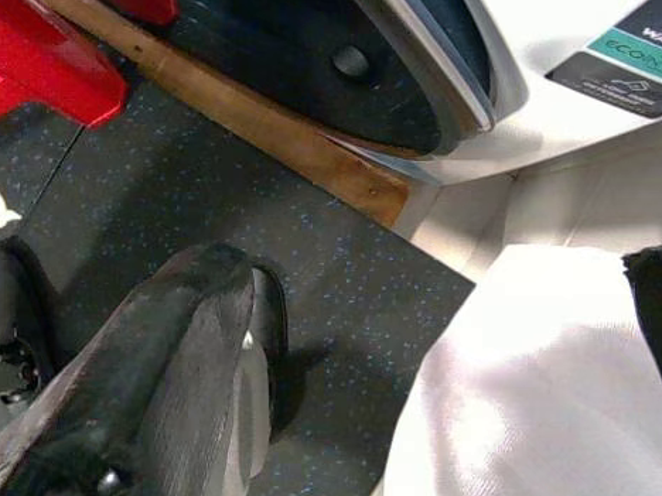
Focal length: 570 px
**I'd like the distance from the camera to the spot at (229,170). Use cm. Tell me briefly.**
62.8cm from the camera.

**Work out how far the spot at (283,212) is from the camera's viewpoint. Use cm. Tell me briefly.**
Close to 63.4cm.

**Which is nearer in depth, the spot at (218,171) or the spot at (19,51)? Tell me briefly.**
Going with the spot at (19,51).

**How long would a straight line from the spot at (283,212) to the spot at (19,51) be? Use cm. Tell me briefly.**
It comes to 29.1cm.

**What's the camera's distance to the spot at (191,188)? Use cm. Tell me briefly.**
The camera is 62.7cm from the spot at (191,188).

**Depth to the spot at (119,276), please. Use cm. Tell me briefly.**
It's about 62.9cm away.

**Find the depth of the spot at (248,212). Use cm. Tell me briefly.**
Somewhere near 63.2cm.

